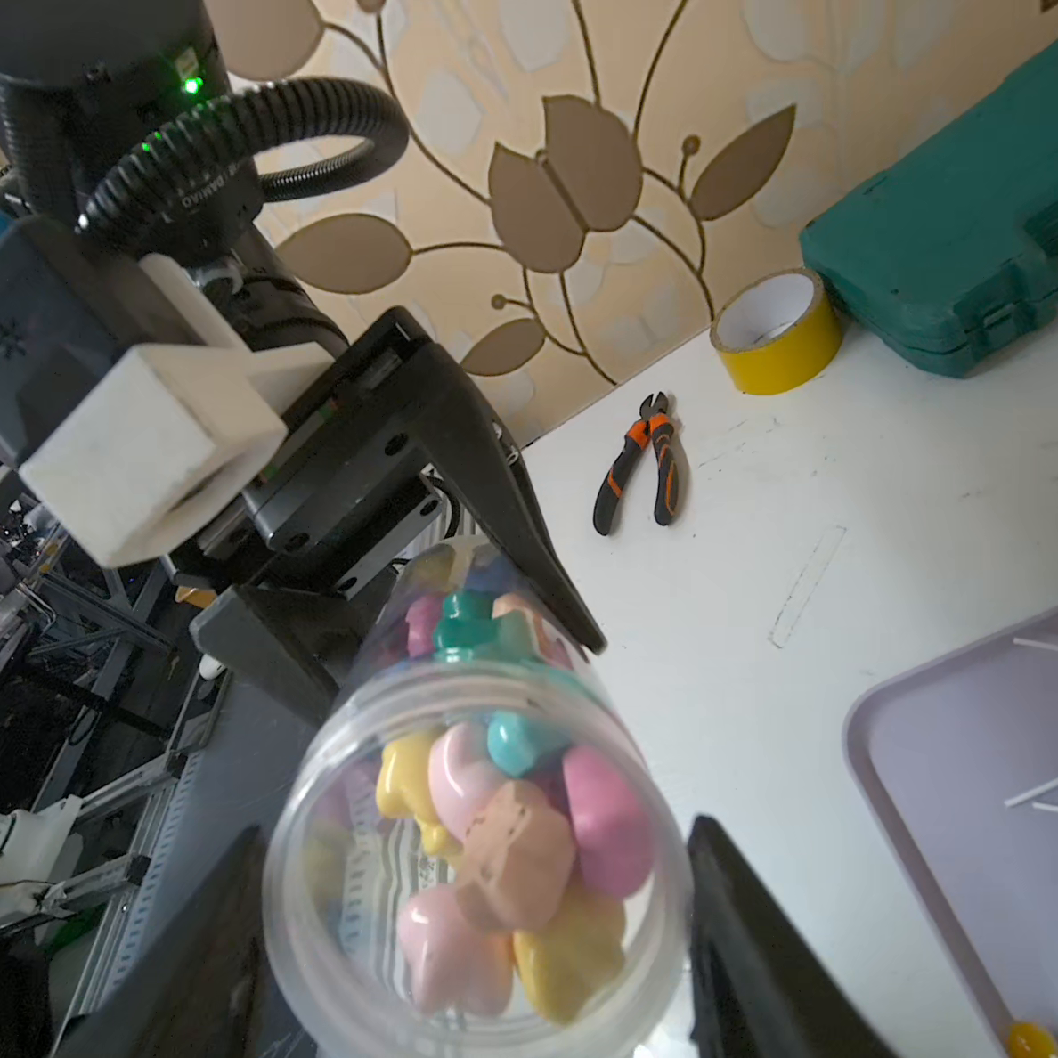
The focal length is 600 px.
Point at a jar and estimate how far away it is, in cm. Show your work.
Pixel: (480, 870)
Opposite edges: (287, 803), (664, 803)
Apparent span = 664 - 287 = 377 px
Real span: about 5.9 cm
Distance from the camera = focal length * real span / apparent span = 600 * 5.9 / 377 = 9.4 cm
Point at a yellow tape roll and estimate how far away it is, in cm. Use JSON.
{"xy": [777, 365], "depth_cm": 46.9}
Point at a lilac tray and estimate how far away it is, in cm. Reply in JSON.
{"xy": [961, 732], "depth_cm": 28.9}
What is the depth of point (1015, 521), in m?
0.32
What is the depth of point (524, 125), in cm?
56.1
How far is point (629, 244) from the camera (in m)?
0.62
